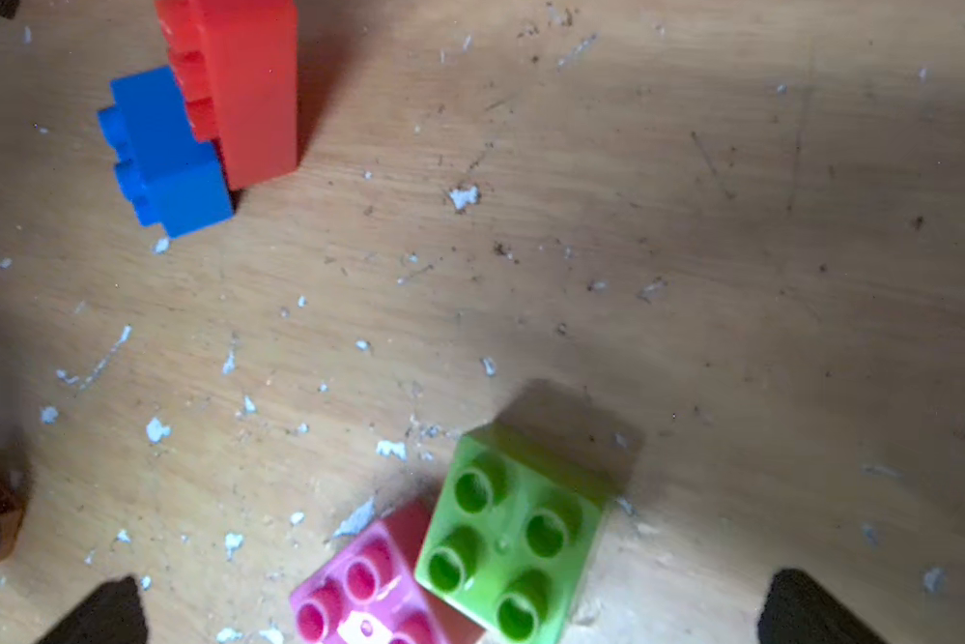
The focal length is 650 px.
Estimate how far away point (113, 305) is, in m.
0.210
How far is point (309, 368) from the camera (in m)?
0.176
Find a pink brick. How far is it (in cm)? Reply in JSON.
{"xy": [388, 639], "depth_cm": 13.3}
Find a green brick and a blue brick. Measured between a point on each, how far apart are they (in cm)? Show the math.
Green brick: pixel (517, 518), depth ≈ 12.9 cm
Blue brick: pixel (169, 176), depth ≈ 16.2 cm
Difference across the image ≈ 10.6 cm
Depth difference = 16.2 − 12.9 = 3.3 cm
Distance = √(difference across the image² + depth difference²) = √(10.6² + 3.3²) = 11.1 cm
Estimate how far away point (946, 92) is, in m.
0.124
